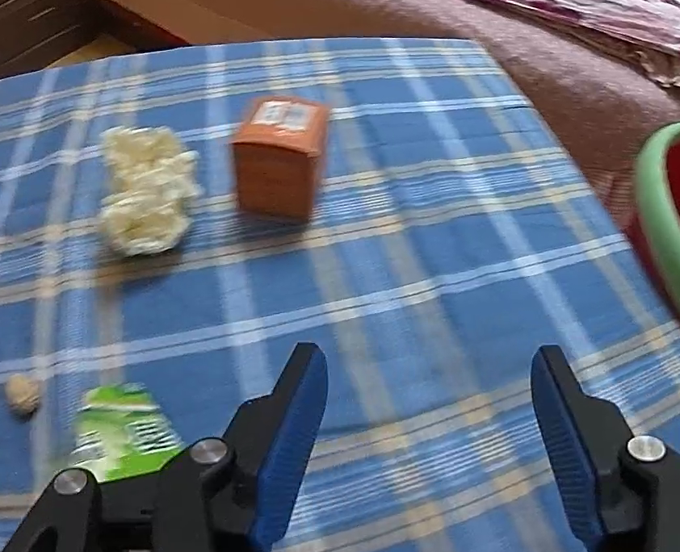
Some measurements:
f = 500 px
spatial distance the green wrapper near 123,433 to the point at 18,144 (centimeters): 25.2
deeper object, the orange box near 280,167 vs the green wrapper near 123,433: orange box
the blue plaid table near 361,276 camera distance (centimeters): 24.9
